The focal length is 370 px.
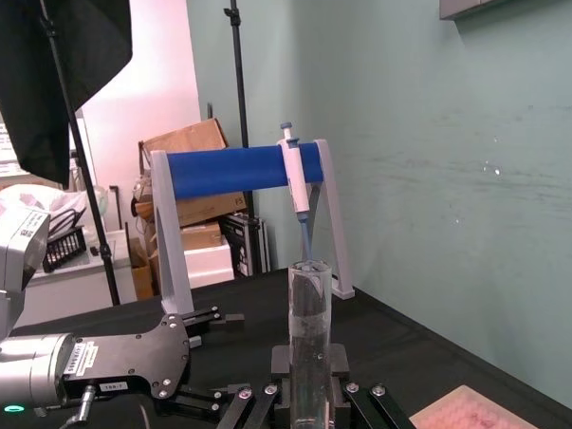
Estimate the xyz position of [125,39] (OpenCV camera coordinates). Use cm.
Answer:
(-47.1, -51.4, 110.4)

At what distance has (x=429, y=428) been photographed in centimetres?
29.6

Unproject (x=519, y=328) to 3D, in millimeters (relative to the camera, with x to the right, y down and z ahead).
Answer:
(455, 223, 715)

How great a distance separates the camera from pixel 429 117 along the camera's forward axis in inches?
32.79

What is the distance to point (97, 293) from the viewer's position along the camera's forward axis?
1123mm

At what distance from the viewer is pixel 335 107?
1.15 metres

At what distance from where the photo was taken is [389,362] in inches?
18.47

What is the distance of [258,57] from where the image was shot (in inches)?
62.43

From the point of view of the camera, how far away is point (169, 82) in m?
2.51

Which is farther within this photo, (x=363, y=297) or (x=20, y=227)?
(x=363, y=297)

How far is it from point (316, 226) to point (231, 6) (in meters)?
0.74

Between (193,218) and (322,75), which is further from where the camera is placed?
(193,218)

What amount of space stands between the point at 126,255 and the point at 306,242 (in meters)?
0.78

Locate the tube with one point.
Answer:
[310,324]

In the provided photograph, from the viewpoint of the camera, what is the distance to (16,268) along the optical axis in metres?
0.22

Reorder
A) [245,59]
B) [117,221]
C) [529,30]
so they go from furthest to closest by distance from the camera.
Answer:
1. [117,221]
2. [245,59]
3. [529,30]

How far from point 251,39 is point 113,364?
158.1 centimetres

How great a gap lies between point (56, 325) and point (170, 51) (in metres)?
2.28
